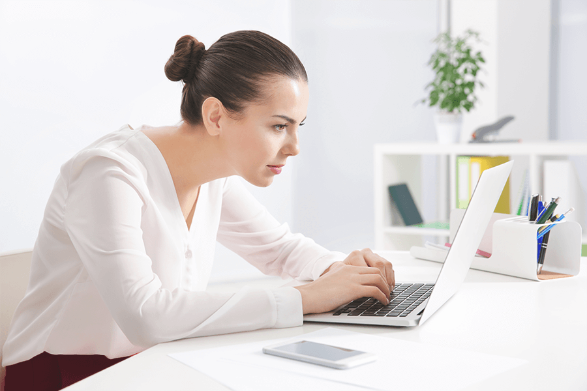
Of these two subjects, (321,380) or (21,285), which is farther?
(21,285)

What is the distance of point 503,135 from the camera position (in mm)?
3613

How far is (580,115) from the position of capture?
358cm

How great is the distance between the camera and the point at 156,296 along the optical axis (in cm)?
93

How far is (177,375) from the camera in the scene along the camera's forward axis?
0.73m

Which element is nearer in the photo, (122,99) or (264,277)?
(122,99)

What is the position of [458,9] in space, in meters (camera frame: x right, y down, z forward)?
(1.11, -1.24, 3.77)

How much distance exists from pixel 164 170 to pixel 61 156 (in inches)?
75.0

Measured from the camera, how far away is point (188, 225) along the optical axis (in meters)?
1.33

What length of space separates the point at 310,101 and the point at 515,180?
1.44 m

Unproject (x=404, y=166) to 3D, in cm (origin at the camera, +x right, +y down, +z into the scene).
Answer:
(66, -17, 336)

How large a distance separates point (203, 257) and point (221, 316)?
1.46 ft

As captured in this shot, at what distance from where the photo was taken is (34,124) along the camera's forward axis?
9.05ft

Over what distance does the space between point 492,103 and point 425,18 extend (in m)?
0.86

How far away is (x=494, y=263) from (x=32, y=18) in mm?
2429

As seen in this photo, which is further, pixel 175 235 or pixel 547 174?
pixel 547 174

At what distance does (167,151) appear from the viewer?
1249mm

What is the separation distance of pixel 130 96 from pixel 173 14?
1.82ft

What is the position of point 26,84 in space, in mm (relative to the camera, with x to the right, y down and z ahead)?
(-1289, -536, 2719)

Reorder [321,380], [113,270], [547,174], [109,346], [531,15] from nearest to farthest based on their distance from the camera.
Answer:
[321,380] < [113,270] < [109,346] < [547,174] < [531,15]

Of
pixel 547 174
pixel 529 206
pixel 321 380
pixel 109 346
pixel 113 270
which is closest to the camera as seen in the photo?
pixel 321 380

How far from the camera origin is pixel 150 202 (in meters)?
1.12

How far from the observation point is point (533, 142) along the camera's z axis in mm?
2891
